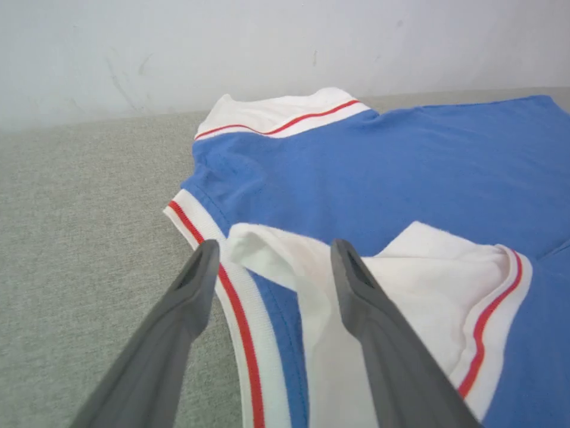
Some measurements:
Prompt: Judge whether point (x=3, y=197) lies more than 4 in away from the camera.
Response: yes

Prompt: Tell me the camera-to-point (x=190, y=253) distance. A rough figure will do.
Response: approximately 7 in

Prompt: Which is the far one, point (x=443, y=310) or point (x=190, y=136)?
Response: point (x=190, y=136)

